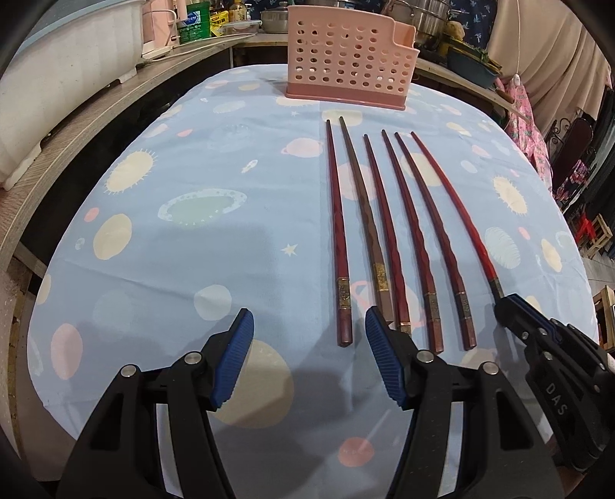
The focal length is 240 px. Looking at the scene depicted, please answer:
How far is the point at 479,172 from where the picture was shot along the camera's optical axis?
225 mm

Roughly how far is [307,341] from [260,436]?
2.41 inches

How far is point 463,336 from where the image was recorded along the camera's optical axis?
123mm

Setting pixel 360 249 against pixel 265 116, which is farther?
pixel 265 116

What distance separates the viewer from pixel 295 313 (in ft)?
0.431

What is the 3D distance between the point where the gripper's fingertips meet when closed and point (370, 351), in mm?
43

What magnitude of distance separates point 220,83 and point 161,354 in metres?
0.433

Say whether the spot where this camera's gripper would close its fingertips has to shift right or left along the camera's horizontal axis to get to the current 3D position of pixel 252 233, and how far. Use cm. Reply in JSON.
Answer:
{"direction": "left", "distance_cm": 3.8}

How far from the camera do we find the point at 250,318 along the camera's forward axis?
0.379ft

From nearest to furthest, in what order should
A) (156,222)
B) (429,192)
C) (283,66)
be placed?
(156,222) → (429,192) → (283,66)

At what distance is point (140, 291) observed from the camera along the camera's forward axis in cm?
12.9

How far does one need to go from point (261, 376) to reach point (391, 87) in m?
0.374

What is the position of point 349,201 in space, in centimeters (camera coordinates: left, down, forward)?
(-3.2, -3.7, 18.0)

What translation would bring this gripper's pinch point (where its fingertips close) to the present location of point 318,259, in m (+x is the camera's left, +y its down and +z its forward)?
(-0.007, -0.028, 0.020)

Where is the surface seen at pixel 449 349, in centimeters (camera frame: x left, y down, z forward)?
(-8.9, 6.3, 12.0)

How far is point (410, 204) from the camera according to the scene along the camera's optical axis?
17.9cm

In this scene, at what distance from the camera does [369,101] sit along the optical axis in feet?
0.952

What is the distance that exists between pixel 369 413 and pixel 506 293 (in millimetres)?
146

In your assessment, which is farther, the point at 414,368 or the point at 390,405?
the point at 390,405

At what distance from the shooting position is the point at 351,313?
132mm

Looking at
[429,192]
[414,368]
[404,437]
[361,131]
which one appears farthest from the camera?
[361,131]

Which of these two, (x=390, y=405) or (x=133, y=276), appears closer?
(x=390, y=405)

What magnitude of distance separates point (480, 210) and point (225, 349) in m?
0.244

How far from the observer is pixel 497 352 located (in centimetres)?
11.6

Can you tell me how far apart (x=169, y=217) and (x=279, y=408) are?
0.514 ft

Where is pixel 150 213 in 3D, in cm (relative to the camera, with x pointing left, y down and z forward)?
(13.2, -3.0, 16.5)

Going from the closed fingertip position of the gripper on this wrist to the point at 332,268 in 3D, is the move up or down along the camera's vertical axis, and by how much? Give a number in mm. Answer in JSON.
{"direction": "up", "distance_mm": 22}
